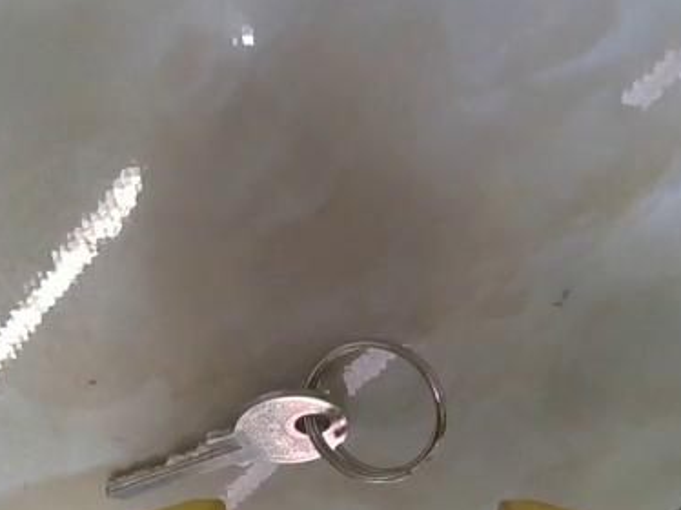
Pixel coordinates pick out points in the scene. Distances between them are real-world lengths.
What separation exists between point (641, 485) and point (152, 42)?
9.9cm

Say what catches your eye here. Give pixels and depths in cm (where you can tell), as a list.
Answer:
- key [217,450]: 10.9 cm
- split ring [381,410]
- table [325,59]: 8.6 cm

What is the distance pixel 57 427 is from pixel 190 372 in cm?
2.3

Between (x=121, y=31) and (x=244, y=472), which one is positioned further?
(x=244, y=472)

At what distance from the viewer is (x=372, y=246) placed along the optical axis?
9.6cm

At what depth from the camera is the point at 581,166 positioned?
92mm

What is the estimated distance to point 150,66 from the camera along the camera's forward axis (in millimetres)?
86

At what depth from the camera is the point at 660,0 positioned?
8.4 centimetres

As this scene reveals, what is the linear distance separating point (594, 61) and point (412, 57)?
2.2 cm

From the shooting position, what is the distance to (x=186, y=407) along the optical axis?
0.348ft

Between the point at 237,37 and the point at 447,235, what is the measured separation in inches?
1.44

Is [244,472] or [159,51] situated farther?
[244,472]

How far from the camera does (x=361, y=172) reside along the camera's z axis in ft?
0.302

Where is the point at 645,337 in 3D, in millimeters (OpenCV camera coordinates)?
(44, 12, 103)

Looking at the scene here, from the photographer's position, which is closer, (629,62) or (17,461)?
(629,62)

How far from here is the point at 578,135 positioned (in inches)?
3.56

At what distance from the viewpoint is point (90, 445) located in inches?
4.28

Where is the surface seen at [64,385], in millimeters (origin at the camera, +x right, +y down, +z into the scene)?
(-40, 19, 104)
